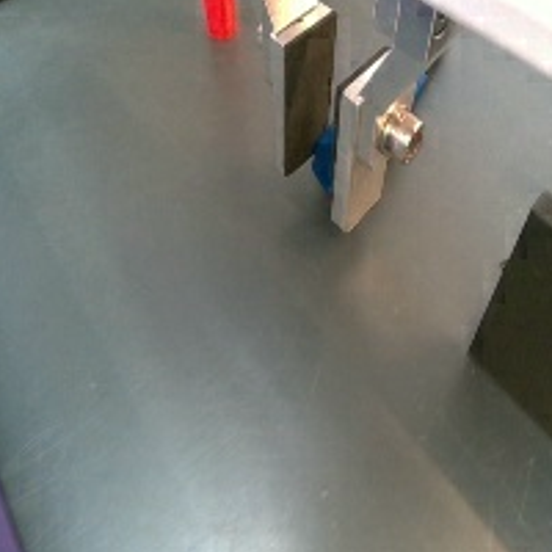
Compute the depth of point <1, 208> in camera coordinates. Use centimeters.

16.9

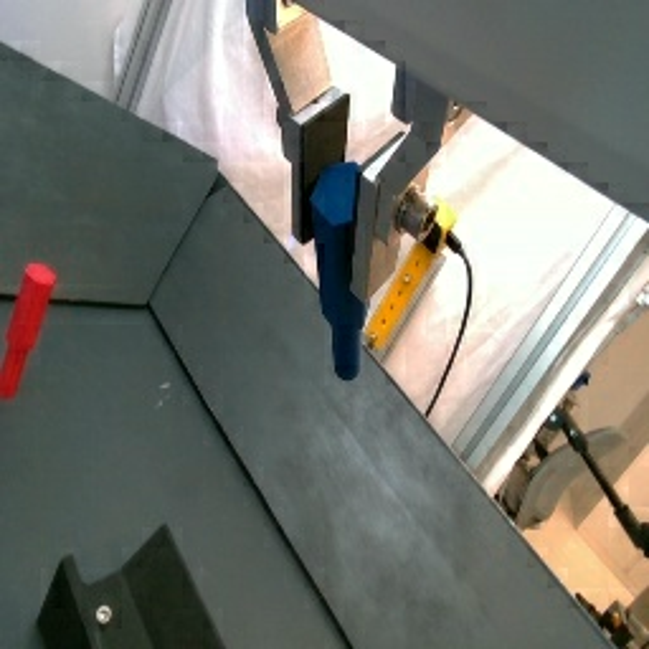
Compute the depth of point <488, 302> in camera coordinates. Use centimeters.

67.1

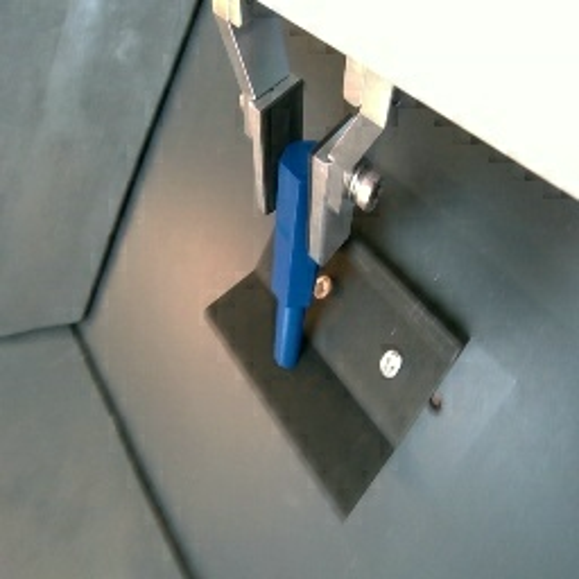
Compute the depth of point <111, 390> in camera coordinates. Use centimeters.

33.0

